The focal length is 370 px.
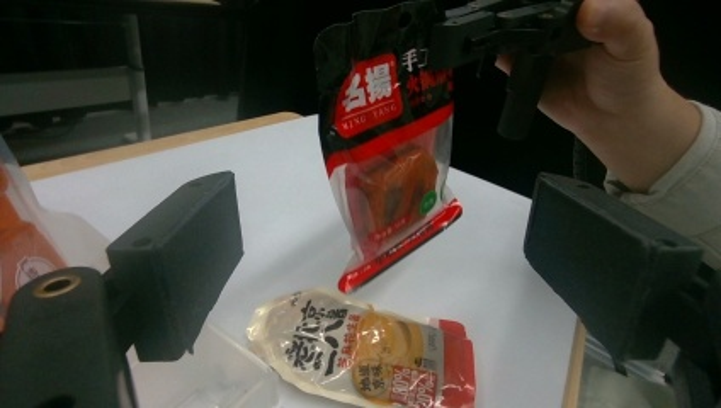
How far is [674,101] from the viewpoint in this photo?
26.0cm

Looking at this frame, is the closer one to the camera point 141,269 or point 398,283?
point 141,269

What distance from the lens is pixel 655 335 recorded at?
7.1 cm

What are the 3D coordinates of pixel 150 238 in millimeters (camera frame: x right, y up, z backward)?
(-39, -6, -67)

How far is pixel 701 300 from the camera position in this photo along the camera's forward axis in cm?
6.5

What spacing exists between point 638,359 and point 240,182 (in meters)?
0.431

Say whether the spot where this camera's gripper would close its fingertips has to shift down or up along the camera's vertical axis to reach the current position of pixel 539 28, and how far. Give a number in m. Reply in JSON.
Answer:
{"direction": "up", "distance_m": 0.093}

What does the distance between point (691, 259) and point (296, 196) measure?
1.333 ft

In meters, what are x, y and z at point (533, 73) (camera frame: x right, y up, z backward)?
(0.120, 0.091, -0.255)

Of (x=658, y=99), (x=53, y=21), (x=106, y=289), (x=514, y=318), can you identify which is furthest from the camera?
(x=53, y=21)

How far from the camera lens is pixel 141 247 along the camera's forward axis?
65 millimetres

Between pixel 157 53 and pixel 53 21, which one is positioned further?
pixel 157 53

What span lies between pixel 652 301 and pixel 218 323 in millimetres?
268

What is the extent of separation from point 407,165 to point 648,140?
0.197 meters

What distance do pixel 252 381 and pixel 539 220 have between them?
17.6cm

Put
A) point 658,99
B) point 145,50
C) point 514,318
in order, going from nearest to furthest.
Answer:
point 658,99, point 514,318, point 145,50

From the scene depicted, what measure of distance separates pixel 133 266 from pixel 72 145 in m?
2.147

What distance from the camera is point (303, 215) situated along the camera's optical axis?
41.5 centimetres

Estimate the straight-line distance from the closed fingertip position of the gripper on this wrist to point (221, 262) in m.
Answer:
0.046

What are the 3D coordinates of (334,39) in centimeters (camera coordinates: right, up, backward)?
(-1.2, 7.2, -16.1)

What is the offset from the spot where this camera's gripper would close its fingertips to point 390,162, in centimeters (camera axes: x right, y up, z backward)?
(1.2, 1.9, -9.9)

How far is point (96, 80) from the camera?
5.108 ft

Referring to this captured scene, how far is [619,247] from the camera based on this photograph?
0.240 ft

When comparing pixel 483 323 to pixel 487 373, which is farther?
pixel 483 323

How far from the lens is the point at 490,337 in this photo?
31.0 centimetres

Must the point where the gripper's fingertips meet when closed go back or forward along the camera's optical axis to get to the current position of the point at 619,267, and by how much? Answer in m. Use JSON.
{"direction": "back", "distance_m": 0.034}

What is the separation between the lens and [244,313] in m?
0.285
